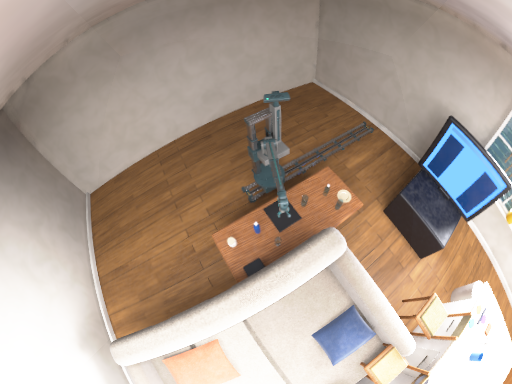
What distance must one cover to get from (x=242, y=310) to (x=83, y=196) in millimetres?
3977

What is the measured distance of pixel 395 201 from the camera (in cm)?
219.8

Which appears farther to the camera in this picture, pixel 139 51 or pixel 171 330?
pixel 139 51

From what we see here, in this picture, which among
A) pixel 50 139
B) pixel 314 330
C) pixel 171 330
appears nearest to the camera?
pixel 171 330

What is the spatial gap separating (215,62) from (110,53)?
70.03 inches

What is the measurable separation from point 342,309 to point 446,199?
2113mm

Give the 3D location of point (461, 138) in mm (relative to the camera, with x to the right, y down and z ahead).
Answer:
(2388, -622, 1391)

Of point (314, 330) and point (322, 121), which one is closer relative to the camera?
point (314, 330)

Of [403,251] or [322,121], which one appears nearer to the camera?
[403,251]

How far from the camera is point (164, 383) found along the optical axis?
1.258 m

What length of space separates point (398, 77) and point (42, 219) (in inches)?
238.33

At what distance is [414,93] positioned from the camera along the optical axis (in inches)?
91.73

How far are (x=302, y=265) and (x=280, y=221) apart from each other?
759 mm

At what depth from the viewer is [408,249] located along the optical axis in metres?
2.192

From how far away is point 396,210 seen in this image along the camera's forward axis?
7.354 ft

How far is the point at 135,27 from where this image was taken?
5.832 ft

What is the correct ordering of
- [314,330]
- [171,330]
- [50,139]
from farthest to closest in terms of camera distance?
[50,139]
[314,330]
[171,330]

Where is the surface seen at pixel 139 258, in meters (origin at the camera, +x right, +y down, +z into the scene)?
(-1.724, 0.984, 2.515)

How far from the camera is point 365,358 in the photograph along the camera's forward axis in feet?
4.162

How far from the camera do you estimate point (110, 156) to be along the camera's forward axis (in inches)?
120.83

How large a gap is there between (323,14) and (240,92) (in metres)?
2.532

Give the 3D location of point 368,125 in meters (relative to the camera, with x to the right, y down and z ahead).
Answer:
(2.272, -1.343, 3.467)

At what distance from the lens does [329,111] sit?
374.2 cm
